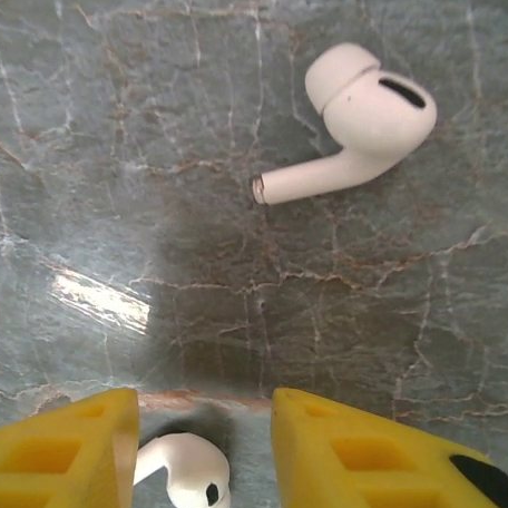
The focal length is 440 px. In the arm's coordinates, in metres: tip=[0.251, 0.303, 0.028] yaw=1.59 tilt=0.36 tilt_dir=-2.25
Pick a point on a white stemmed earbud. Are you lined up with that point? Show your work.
White stemmed earbud: pixel (183, 478)
Where the gripper would land: (216, 384)
Error right in the image ≈ -0.005 m
Error up in the image ≈ -0.017 m
Image right, in the arm's axes = (cos(yaw), sin(yaw)) = (cos(1.59), sin(1.59)) = (-0.019, 1.000)
Image up, in the arm's axes = (-sin(yaw), cos(yaw)) = (-1.000, -0.019)
Move = error right · image right + error up · image up = -0.005 · (-0.019, 1.000) + (-0.017) · (-1.000, -0.019) = (0.017, -0.005) m
New position = tip + move = (0.251, 0.303) + (0.017, -0.005) = (0.268, 0.298) m
Distance to move = √(0.017² + (-0.005)²) = 0.018 m
Lined up (within 0.02 m)? 0.018 < 0.02, so yes
